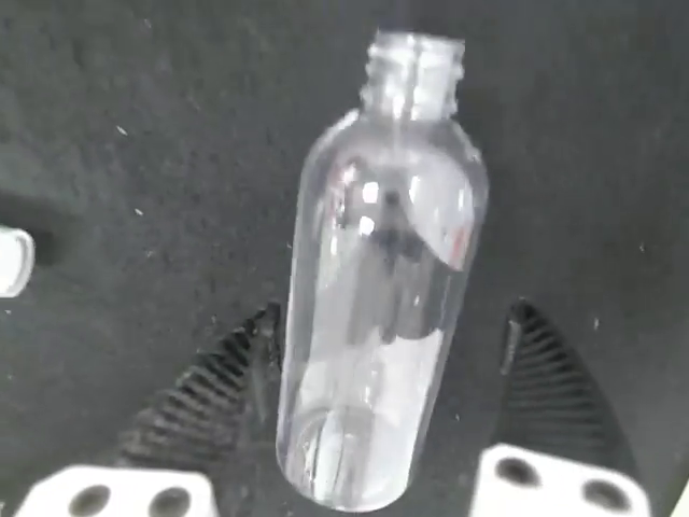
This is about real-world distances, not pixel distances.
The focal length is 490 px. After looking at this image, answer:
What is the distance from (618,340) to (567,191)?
0.176ft

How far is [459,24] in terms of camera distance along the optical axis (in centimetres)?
11.2

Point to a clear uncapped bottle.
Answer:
(377, 290)

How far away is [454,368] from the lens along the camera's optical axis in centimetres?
15.3

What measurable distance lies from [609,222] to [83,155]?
0.138m

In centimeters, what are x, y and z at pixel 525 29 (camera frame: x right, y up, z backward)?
(4.3, 5.1, -11.3)

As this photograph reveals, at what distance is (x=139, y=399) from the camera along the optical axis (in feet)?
0.504

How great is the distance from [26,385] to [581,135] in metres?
0.174

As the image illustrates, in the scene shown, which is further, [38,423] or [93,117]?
[38,423]

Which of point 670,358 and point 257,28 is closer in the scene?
point 257,28

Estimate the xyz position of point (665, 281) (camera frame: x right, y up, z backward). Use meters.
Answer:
(0.095, -0.008, -0.142)

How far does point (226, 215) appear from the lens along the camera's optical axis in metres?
0.129

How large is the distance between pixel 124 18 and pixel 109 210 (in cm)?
4.7

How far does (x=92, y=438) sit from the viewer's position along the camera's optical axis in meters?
0.160

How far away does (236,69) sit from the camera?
11.4 cm

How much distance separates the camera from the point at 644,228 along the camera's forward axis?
135 mm

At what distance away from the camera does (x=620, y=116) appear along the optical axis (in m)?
0.122
